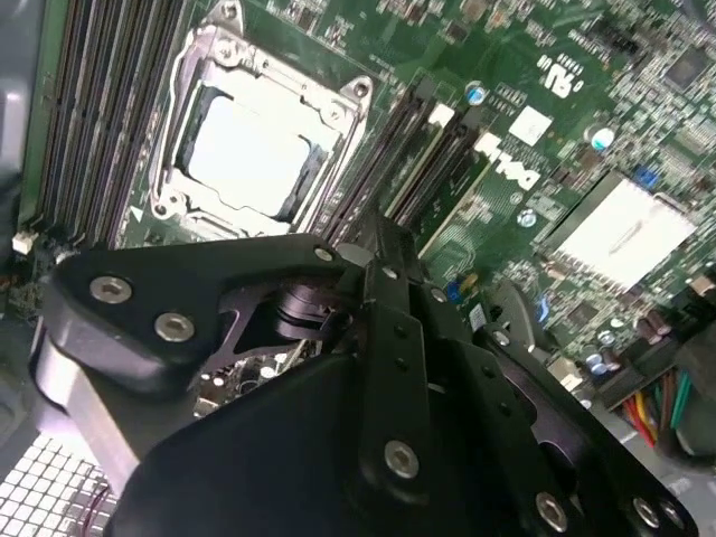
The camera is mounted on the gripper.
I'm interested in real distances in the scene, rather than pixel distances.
What distance separates pixel (472,401) from pixel (524,182)? Write numbers in words.
thirteen centimetres
Let me know the depth of pixel (585,53). Write numbers in words.
sixteen centimetres
Measure how far pixel (583,276) and pixel (585,53) are from each other. Write numbers in words.
ten centimetres
distance from camera to pixel (472,401)? Write numbers in words.
nine centimetres
Distance of pixel (580,283) from the lens? Write numbers in words.
twenty-two centimetres
